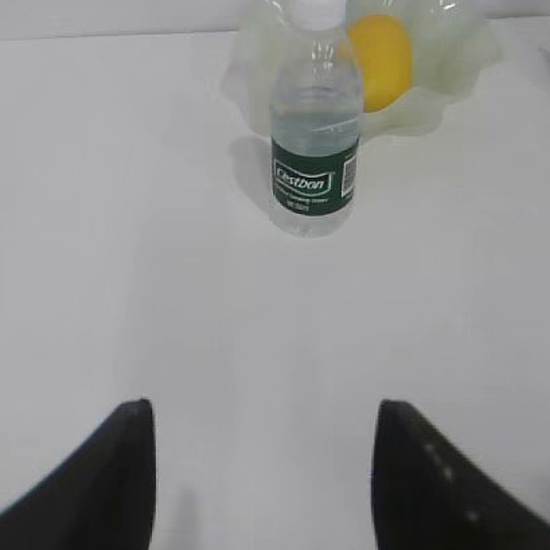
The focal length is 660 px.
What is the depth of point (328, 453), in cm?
36.7
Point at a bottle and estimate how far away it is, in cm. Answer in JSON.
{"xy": [318, 90], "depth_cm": 39.3}
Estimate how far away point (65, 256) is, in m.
0.47
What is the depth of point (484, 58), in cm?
53.1
